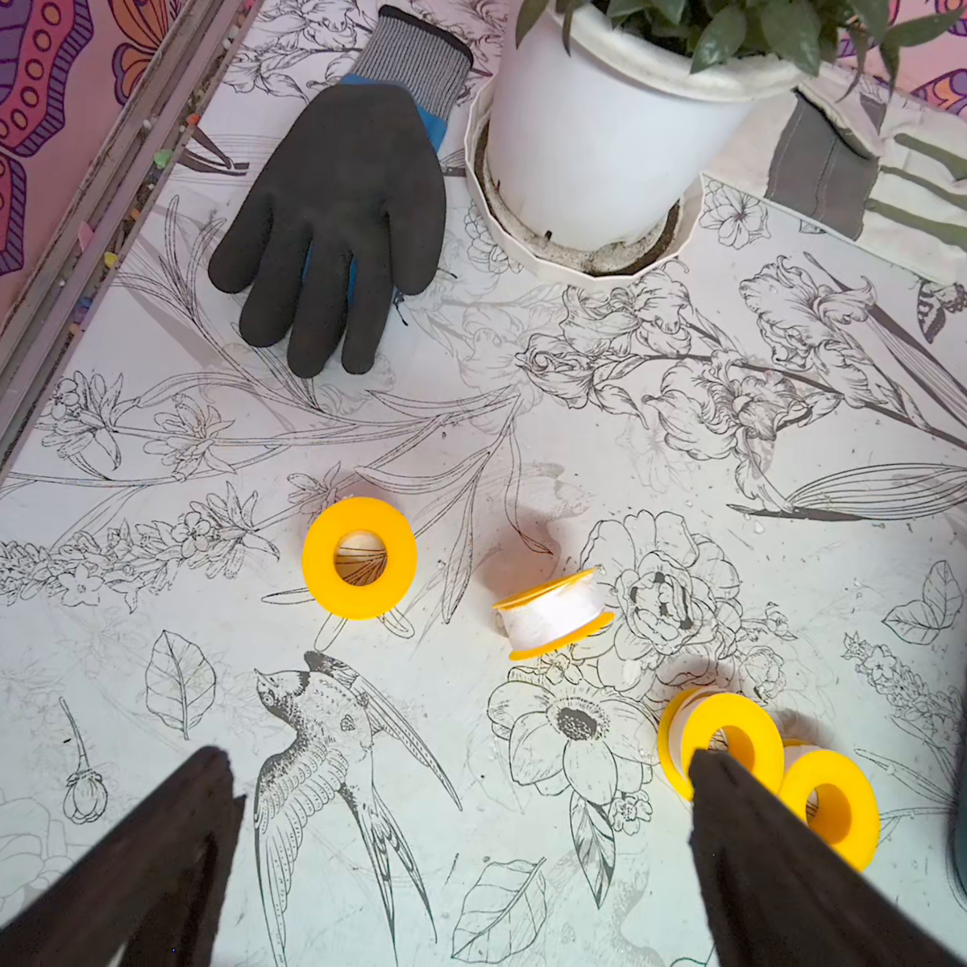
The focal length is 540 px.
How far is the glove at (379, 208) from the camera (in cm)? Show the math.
Physical span ≈ 11.1 cm
Edges: (280, 143), (440, 248)
Span in pixels = √((440 − 280)² + (248 − 143)²) = 191 px
Distance from the camera = focal length × physical span / span in pixels = 540 × 11.1 / 191 = 31.4 cm
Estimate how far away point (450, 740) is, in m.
0.289
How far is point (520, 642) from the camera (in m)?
0.268
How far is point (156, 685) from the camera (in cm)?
27.5
